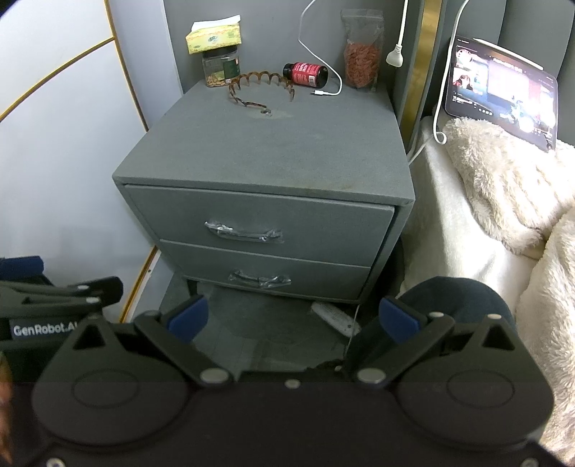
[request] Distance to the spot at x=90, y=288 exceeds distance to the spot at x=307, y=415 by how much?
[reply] 8.0 cm
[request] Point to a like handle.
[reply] x=259, y=279
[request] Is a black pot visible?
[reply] no
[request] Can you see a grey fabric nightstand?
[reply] yes
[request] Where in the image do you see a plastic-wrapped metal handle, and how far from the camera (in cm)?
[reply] x=243, y=236, 43.0 cm
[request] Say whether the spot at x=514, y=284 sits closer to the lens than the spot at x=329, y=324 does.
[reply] yes
